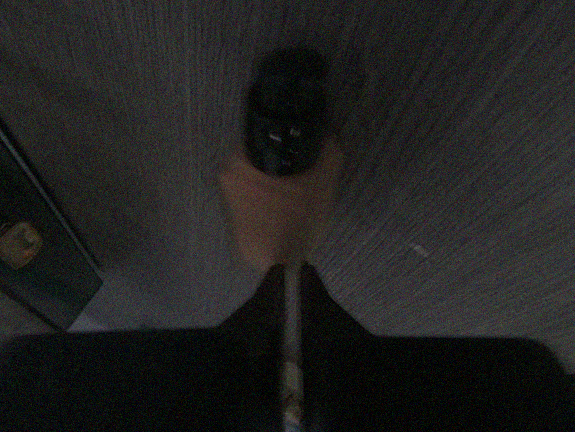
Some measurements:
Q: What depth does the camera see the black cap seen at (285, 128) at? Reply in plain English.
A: 108 millimetres from the camera.
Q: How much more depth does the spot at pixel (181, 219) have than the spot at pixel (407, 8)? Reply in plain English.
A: 144 millimetres behind.
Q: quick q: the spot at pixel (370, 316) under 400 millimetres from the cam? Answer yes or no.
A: yes
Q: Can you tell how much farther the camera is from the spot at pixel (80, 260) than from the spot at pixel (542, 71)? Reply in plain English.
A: Approximately 288 millimetres.
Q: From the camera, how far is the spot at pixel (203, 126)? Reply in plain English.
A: 157 millimetres.
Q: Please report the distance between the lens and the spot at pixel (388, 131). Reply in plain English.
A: Its depth is about 118 millimetres.
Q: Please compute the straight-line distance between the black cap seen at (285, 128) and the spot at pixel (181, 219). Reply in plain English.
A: Somewhere around 142 millimetres.
